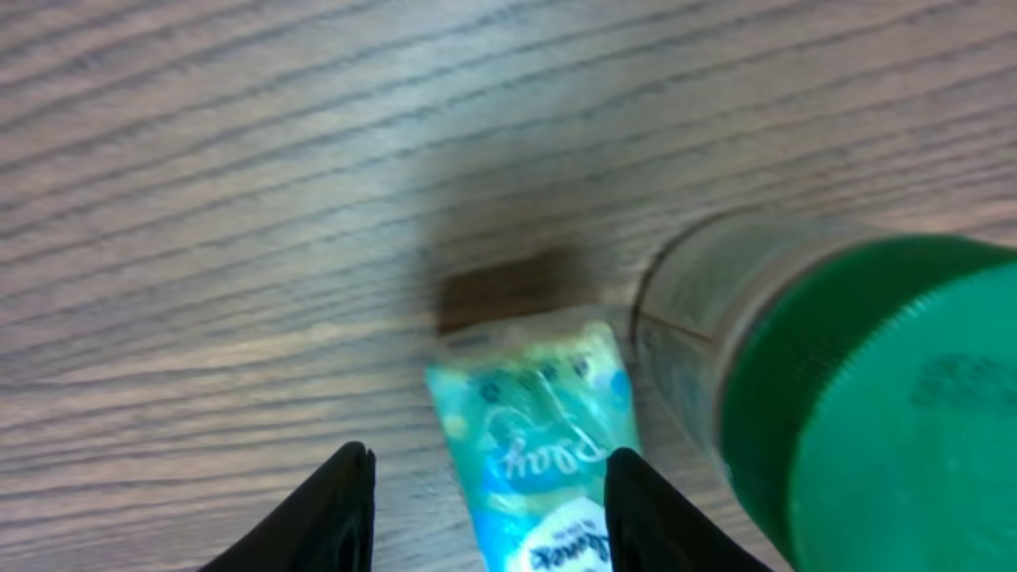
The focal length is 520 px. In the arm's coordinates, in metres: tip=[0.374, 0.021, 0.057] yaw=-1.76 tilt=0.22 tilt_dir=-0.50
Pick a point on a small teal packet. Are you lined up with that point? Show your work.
Small teal packet: pixel (533, 429)
Going straight down, the gripper lands at: (497, 424)
Error right in the image ≈ 0.007 m
Error up in the image ≈ -0.001 m
Image right, in the arm's axes = (cos(yaw), sin(yaw)) = (cos(-1.76), sin(-1.76)) = (-0.188, -0.982)
Image up, in the arm's axes = (-sin(yaw), cos(yaw)) = (0.982, -0.188)
Move = error right * image right + error up * image up = 0.007 * (-0.188, -0.982) + (-0.001) * (0.982, -0.188) = (-0.002, -0.007) m
Target = tip + move = (0.374, 0.021) + (-0.002, -0.007) = (0.372, 0.014) m
Distance to move = sqrt((-0.002)^2 + (-0.007)^2) = 0.007 m
Lined up (within 0.02 m)? 0.007 < 0.02, so yes
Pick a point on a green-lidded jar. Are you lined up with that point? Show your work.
Green-lidded jar: pixel (858, 382)
Going straight down, the gripper lands at: (497, 424)
Error right in the image ≈ 0.050 m
Error up in the image ≈ 0.025 m
Image right, in the arm's axes = (cos(yaw), sin(yaw)) = (cos(-1.76), sin(-1.76)) = (-0.188, -0.982)
Image up, in the arm's axes = (-sin(yaw), cos(yaw)) = (0.982, -0.188)
Move = error right * image right + error up * image up = 0.050 * (-0.188, -0.982) + 0.025 * (0.982, -0.188) = (0.015, -0.054) m
Target = tip + move = (0.374, 0.021) + (0.015, -0.054) = (0.389, -0.033) m
Distance to move = sqrt(0.015^2 + (-0.054)^2) = 0.056 m
Lined up (within 0.02 m)? 0.056 >= 0.02, so no
